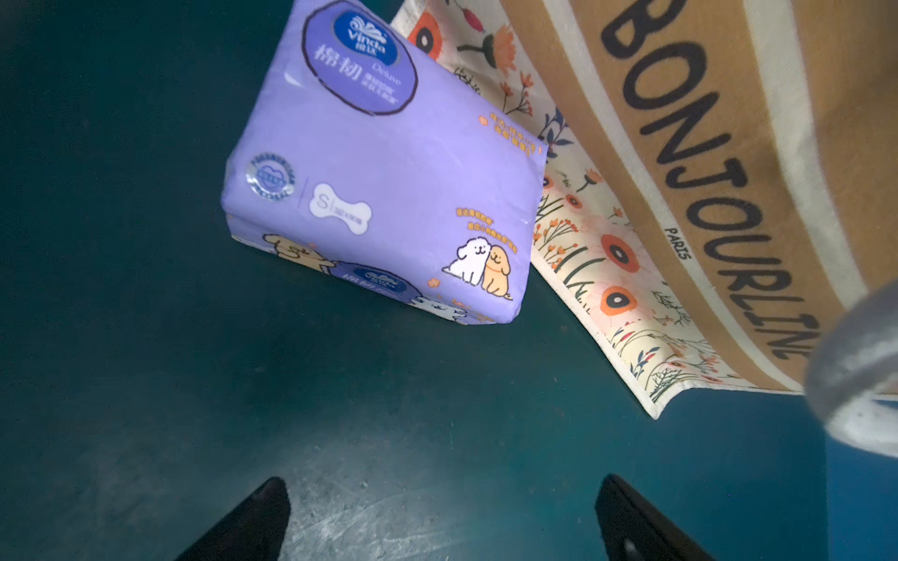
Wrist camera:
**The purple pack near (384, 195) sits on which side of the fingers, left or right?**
left

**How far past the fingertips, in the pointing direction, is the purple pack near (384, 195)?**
approx. 2.5 inches

